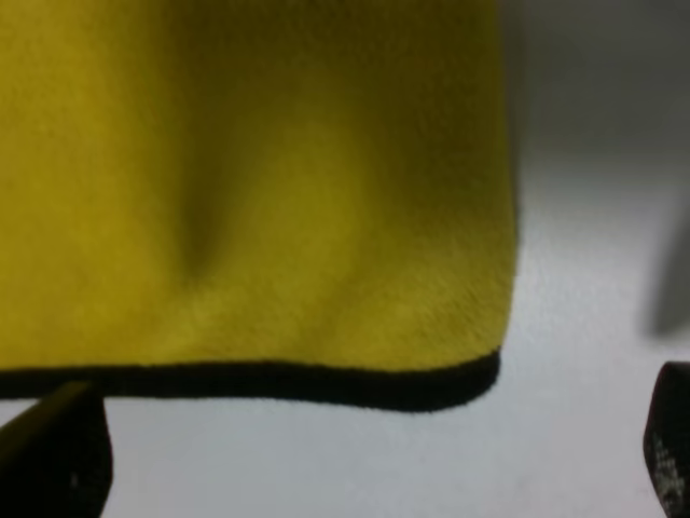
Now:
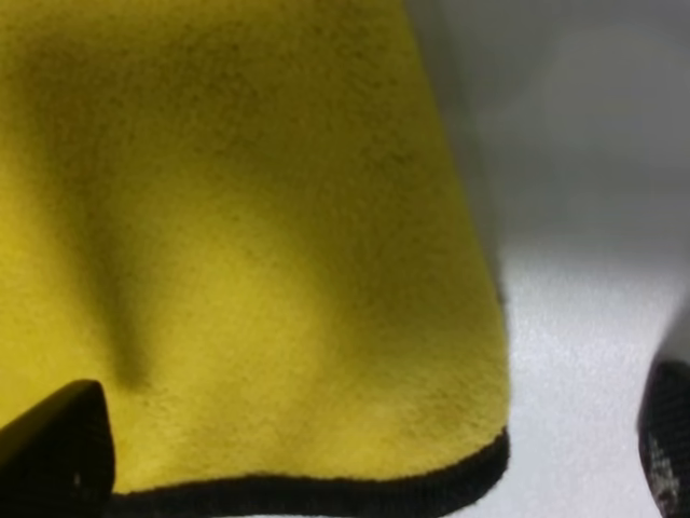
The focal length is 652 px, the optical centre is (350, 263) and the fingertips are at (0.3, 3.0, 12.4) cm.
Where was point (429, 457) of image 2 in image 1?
[435, 356]
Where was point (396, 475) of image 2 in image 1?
[404, 368]
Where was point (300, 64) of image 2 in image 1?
out of view
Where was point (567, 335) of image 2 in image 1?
[566, 278]
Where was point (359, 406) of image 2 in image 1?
[384, 304]
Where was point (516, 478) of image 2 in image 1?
[504, 393]
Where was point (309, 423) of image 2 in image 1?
[332, 318]
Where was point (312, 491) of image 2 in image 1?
[323, 380]
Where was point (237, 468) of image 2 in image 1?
[256, 353]
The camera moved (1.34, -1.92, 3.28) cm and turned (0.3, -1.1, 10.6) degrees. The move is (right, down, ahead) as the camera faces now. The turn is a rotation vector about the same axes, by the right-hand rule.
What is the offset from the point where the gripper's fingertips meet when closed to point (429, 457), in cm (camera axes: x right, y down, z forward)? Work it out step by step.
In image 1: (435, 356)
Lens distortion: small
Corrected for the turn = (435, 356) rotated by (-0.3, 1.1, -10.6) degrees = (464, 341)
Parallax in y = 341 - 457 = -116 px
Pixels from centre = 341 - 263 = 78 px
Depth = (focal length * move down - pixels from centre * move ahead) / parallax = (652 * (-1.92) - 78 * 3.28) / (-116) = (-1251.84 - 255.84) / (-116) = -1507.68 / (-116) = 13.0 cm
Right of the camera = (x - centre x) * depth / focal length = (429 - 350) * 13.0 / 652 = 1.6 cm
Down from the camera = (y - centre y) * depth / focal length = (457 - 263) * 13.0 / 652 = 3.9 cm
Offset = (right, down, depth) - fingertips = (1.6, 3.9, 13.0) - (0.3, 3.0, 12.4) = (1.3, 0.9, 0.6) cm
If I closed now, would that point be between the fingertips? maybe
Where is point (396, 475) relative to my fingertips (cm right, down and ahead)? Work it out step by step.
In image 1: (404, 368)
Lens distortion: small
Corrected for the turn = (404, 368) rotated by (-0.3, 1.1, -10.6) degrees = (435, 359)
Parallax in y = 359 - 475 = -116 px
Pixels from centre = 359 - 263 = 96 px
Depth = (focal length * move down - pixels from centre * move ahead) / parallax = (652 * (-1.92) - 96 * 3.28) / (-116) = (-1251.84 - 314.88) / (-116) = -1566.72 / (-116) = 13.5 cm
Right of the camera = (x - centre x) * depth / focal length = (396 - 350) * 13.5 / 652 = 1.0 cm
Down from the camera = (y - centre y) * depth / focal length = (475 - 263) * 13.5 / 652 = 4.4 cm
Offset = (right, down, depth) - fingertips = (1.0, 4.4, 13.5) - (0.3, 3.0, 12.4) = (0.7, 1.4, 1.1) cm
If I closed now, would that point be between the fingertips? maybe
